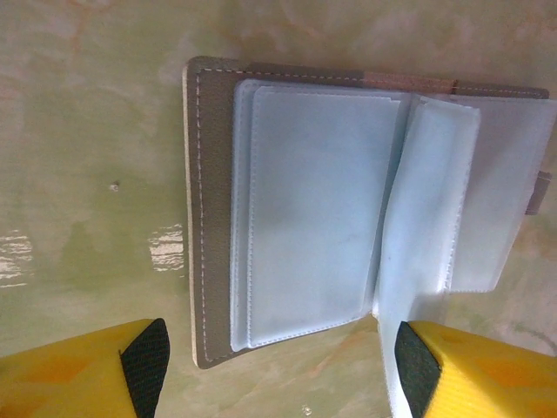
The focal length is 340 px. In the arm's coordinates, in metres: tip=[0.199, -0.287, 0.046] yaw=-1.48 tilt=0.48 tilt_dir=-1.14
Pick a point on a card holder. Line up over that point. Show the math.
Card holder: at (213, 218)
Spot straight below the gripper: (250, 273)
Gap right in the picture ≈ -0.011 m
Gap up in the picture ≈ 0.022 m
Picture right, in the arm's axes = (cos(yaw), sin(yaw)) = (cos(-1.48), sin(-1.48)) = (0.091, -0.996)
Picture up, in the arm's axes = (-sin(yaw), cos(yaw)) = (0.996, 0.091)
Move = gap right * picture right + gap up * picture up = -0.011 * (0.091, -0.996) + 0.022 * (0.996, 0.091) = (0.021, 0.013) m
Target = tip + move = (0.199, -0.287) + (0.021, 0.013) = (0.220, -0.274) m
Length of the move = sqrt(0.021^2 + 0.013^2) = 0.025 m
Already lined up (within 0.02 m)? 0.025 >= 0.02, so no
